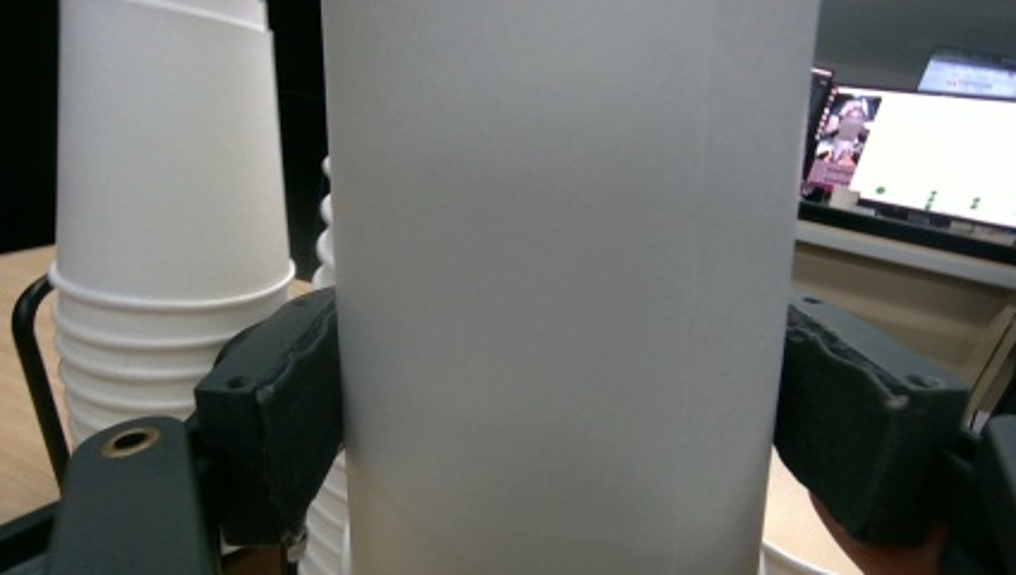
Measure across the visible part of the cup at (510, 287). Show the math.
Real span ≈ 6.1 cm
Edges: (339, 287), (787, 287)
Apparent span = 787 − 339 = 448 px
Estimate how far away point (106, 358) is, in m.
0.187
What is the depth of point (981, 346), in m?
1.373
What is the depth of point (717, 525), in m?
0.070
